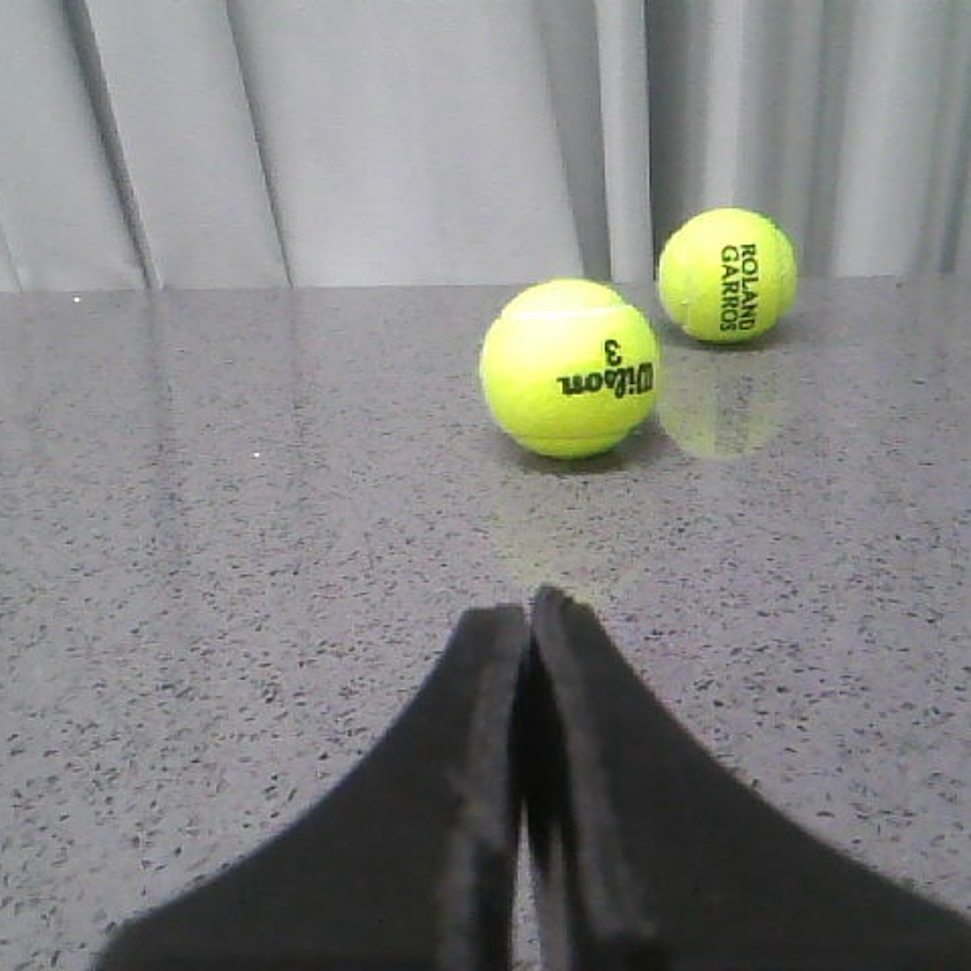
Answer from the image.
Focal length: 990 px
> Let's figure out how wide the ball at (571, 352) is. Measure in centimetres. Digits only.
6.5
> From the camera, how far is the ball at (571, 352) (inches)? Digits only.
13.6
